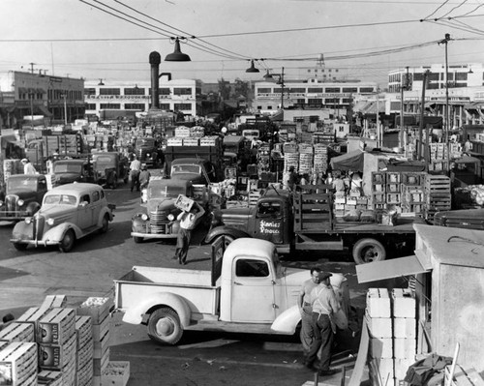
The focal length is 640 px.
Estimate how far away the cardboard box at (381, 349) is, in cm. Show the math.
Endpoints: (369, 348), (392, 348)
Physical span ~ 30.5 cm
Span in the image = 392 - 369 = 23 px
Depth = focal length * physical span / span in the image = 640 * 30.5 / 23 = 848.7 cm
